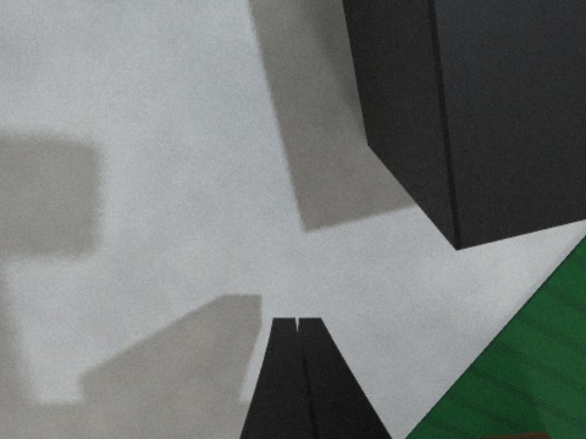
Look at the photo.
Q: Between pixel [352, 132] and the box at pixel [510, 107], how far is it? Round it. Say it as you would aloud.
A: Eight centimetres
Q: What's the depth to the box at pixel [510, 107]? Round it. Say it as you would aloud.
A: Nine centimetres
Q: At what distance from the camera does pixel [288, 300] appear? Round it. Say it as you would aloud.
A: Nineteen centimetres
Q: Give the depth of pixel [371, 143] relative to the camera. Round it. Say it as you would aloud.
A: Sixteen centimetres
